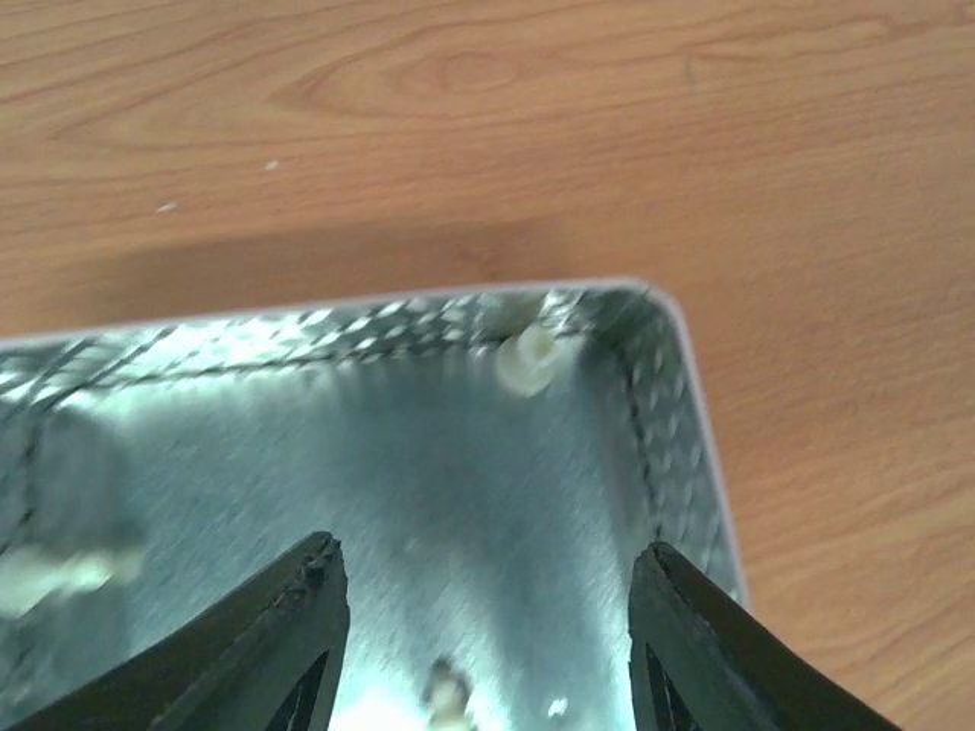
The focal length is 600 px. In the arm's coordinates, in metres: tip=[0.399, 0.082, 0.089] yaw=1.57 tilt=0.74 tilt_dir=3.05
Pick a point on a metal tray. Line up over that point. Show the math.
Metal tray: pixel (492, 513)
Spot straight below the gripper: (474, 545)
Error right in the image ~ 0.006 m
Error up in the image ~ 0.009 m
Image right, in the arm's axes = (cos(yaw), sin(yaw)) = (cos(1.57), sin(1.57)) = (0.001, 1.000)
Image up, in the arm's axes = (-sin(yaw), cos(yaw)) = (-1.000, 0.001)
Move = error right * image right + error up * image up = 0.006 * (0.001, 1.000) + 0.009 * (-1.000, 0.001) = (-0.009, 0.006) m
Target = tip + move = (0.399, 0.082) + (-0.009, 0.006) = (0.390, 0.088) m
Distance to move = sqrt((-0.009)**2 + 0.006**2) = 0.011 m
Lined up to begin with (within 0.02 m)? 0.011 < 0.02, so yes
